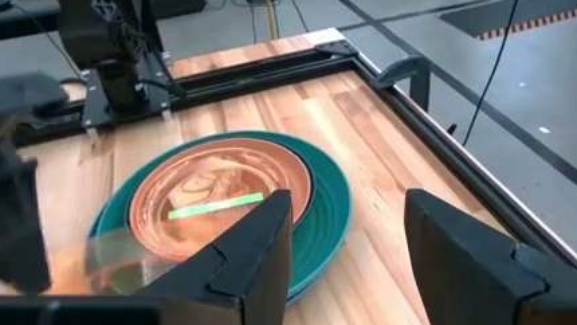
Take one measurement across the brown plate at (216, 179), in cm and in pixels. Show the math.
Actual span ≈ 18.5 cm
Edges: (130, 222), (304, 165)
Span in pixels = √((304 - 130)² + (222 - 165)²) = 183 px
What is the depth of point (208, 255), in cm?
6.9
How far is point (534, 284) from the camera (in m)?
0.06
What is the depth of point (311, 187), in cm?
44.7
